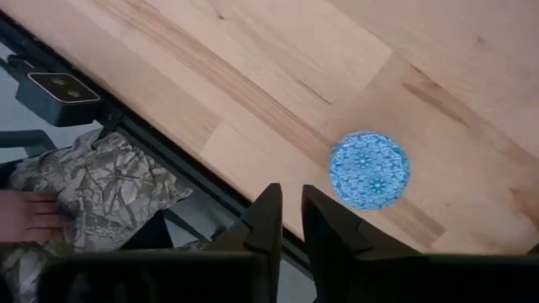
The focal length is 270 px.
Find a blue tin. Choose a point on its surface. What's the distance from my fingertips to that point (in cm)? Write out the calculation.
Where the fingertips would meet: pixel (294, 196), depth ~ 10.9 cm
Blue tin: pixel (370, 169), depth ~ 21.2 cm
Ahead = object depth - fingertip depth = 21.2 - 10.9 = 10.3 cm
Right of the fingertips ~ 6.8 cm
Down from the fingertips ~ -0.3 cm
Straight-line distance = sqrt(ahead**2 + right**2 + down**2) = sqrt(10.3**2 + 6.8**2 + (-0.3)**2) = 12.3 cm
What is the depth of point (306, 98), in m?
0.249
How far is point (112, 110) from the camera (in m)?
0.272
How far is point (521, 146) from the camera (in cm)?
22.9
